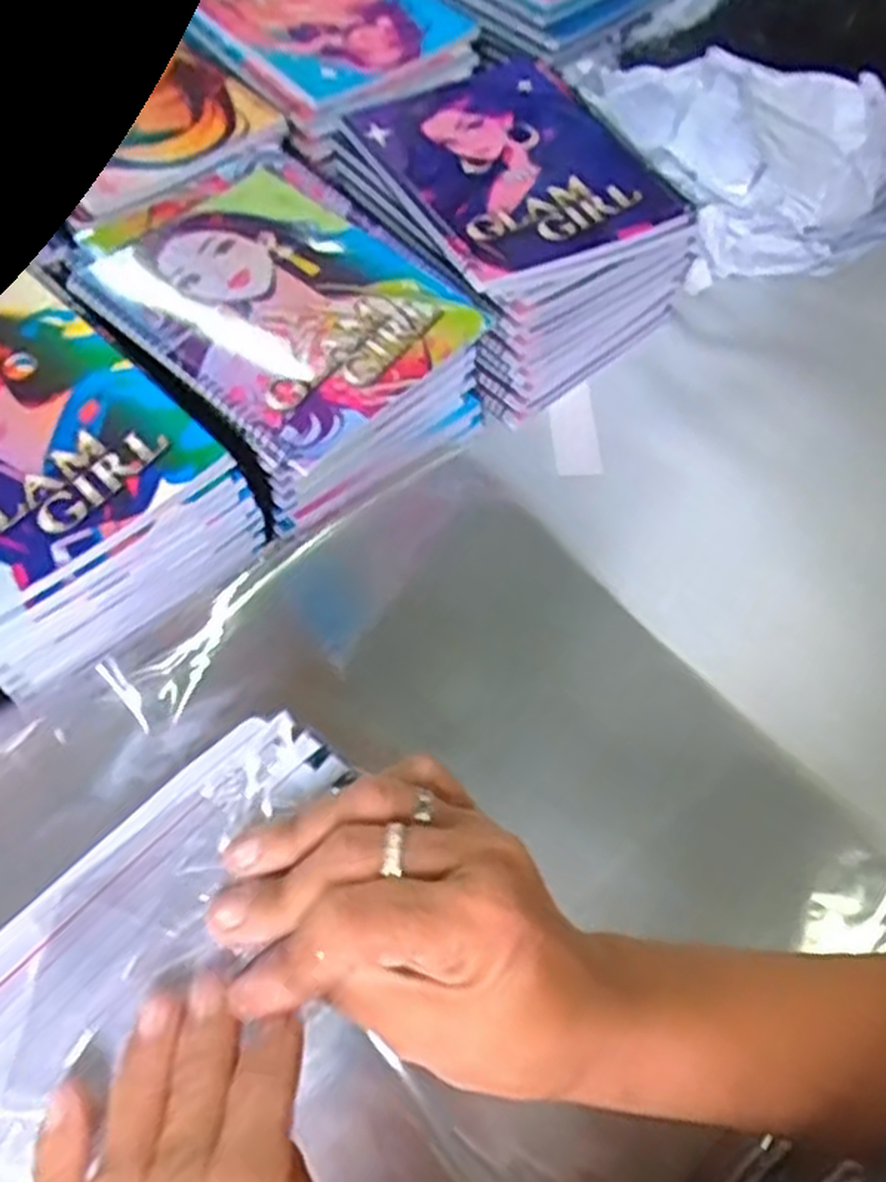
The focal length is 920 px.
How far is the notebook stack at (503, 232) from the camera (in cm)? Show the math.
Endpoints: (327, 113), (544, 407)
Actual size ≈ 25.4 cm
Apparent size = √((544 - 327)² + (407 - 113)²) = 365 px
Depth = focal length × actual size / apparent size = 920 × 25.4 / 365 = 64.0 cm
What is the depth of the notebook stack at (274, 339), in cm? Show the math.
Endpoints: (167, 197), (422, 457)
Actual size ≈ 22.7 cm
Apparent size = √((422 - 167)² + (457 - 197)²) = 364 px
Depth = focal length × actual size / apparent size = 920 × 22.7 / 364 = 57.4 cm
